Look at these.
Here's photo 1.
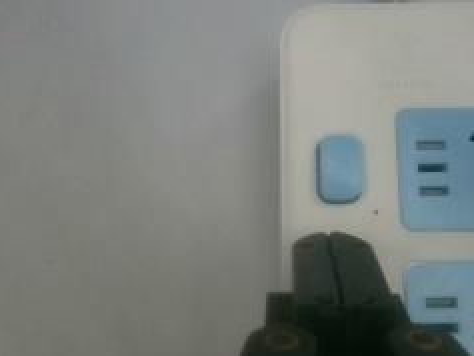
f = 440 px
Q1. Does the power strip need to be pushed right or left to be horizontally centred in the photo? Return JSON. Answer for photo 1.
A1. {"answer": "left"}

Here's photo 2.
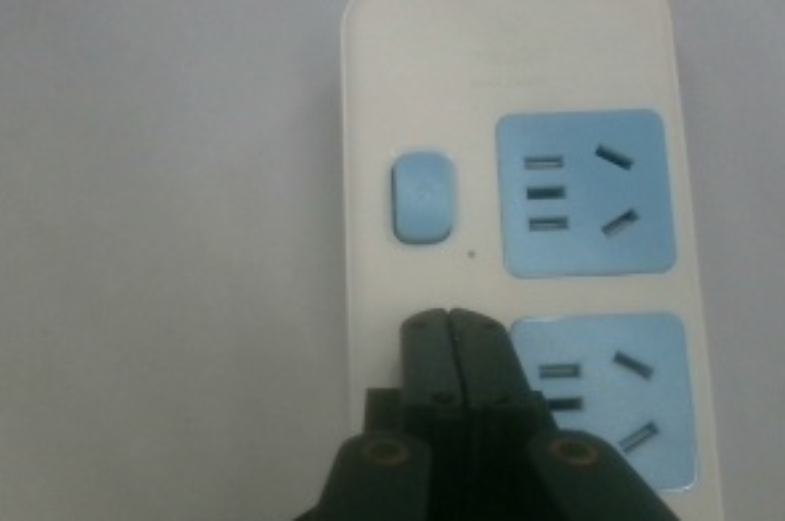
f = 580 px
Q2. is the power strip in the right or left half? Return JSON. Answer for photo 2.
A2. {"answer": "right"}

